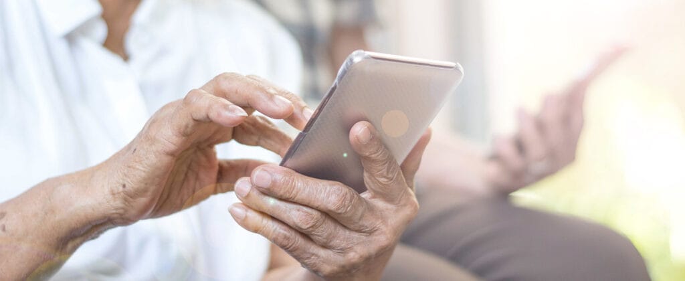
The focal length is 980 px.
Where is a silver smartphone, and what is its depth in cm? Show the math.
Pixel: (375, 104)
Edges: (287, 167), (456, 63)
Span in the image = sqrt((456 - 287)^2 + (167 - 63)^2) = 198 px
Actual span ≈ 13.2 cm
Depth = focal length * actual span / span in the image = 980 * 13.2 / 198 = 65.3 cm
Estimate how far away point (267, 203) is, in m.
0.66
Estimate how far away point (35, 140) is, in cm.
77.4
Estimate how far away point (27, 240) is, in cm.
68.9
